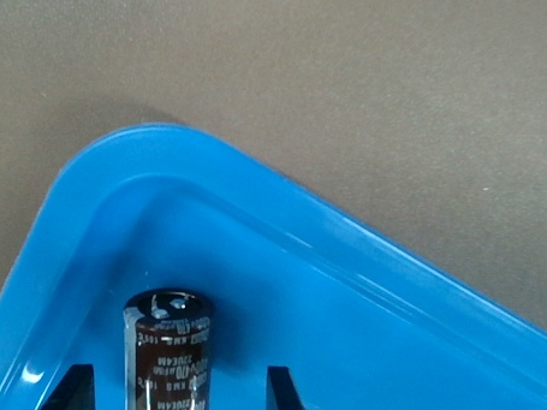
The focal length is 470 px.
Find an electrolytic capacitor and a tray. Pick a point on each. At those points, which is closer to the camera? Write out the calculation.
Electrolytic capacitor: pixel (165, 319), depth ≈ 14.6 cm
Tray: pixel (392, 348), depth ≈ 16.9 cm
Depths: 14.6 < 16.9
Answer: electrolytic capacitor
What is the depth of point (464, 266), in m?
0.159
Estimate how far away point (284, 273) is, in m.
0.164
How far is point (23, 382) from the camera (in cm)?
16.4
